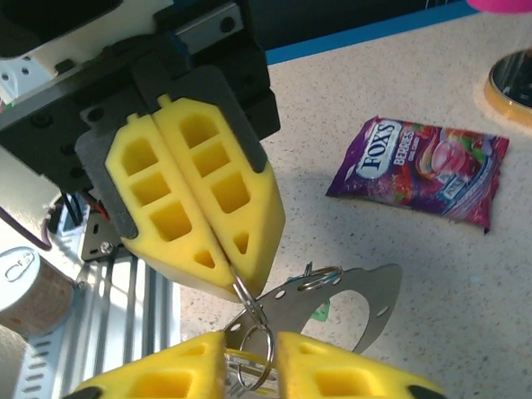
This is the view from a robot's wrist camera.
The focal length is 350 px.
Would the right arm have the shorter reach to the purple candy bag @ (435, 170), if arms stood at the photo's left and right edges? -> yes
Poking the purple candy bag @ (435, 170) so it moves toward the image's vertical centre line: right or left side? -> right
